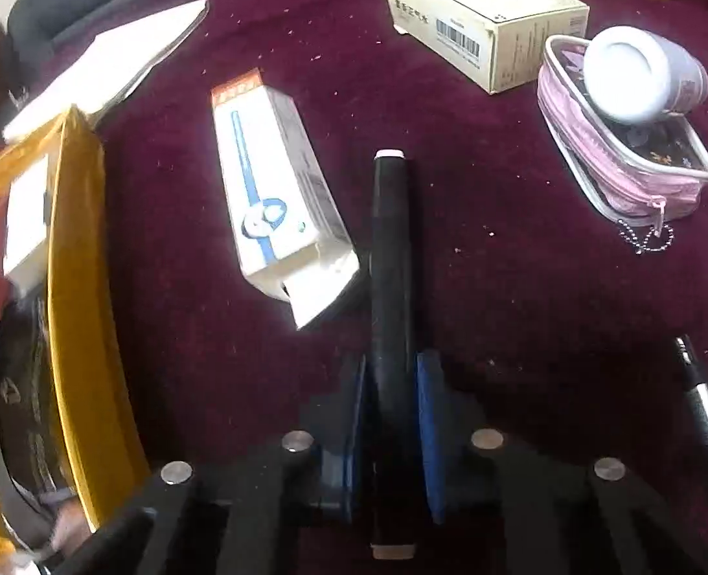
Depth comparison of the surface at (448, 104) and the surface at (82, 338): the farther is the surface at (448, 104).
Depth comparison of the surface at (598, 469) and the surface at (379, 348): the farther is the surface at (379, 348).
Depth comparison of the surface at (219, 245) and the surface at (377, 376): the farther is the surface at (219, 245).
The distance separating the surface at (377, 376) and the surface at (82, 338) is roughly four inches.
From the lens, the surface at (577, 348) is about five inches away.
